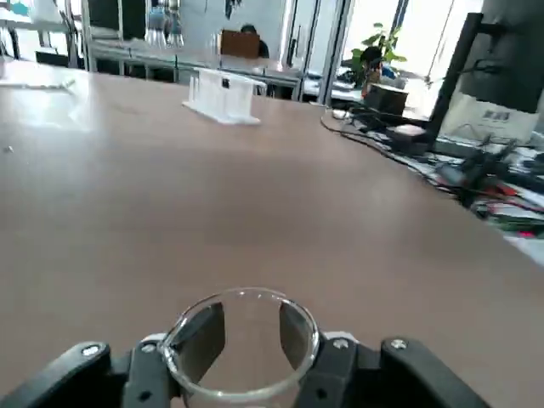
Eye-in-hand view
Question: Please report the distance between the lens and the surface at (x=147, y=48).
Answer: The depth is 189.0 cm.

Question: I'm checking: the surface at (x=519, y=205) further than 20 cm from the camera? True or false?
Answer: true

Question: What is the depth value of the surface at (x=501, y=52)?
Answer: That's 77.9 cm.

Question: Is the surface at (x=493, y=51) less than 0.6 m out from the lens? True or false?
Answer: false

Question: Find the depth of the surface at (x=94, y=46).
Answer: I'd say 164.4 cm.

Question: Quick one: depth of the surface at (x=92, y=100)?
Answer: Somewhere near 73.5 cm.

